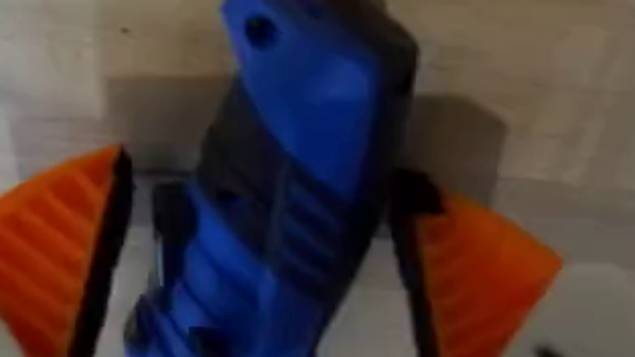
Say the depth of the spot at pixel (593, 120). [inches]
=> 7.9 inches
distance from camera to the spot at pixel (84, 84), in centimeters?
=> 18.4 centimeters
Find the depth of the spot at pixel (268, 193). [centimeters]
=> 17.8 centimeters
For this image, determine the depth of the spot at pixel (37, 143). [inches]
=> 7.6 inches
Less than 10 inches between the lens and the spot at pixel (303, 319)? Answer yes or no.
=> Yes
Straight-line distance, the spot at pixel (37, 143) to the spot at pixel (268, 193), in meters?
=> 0.066 meters
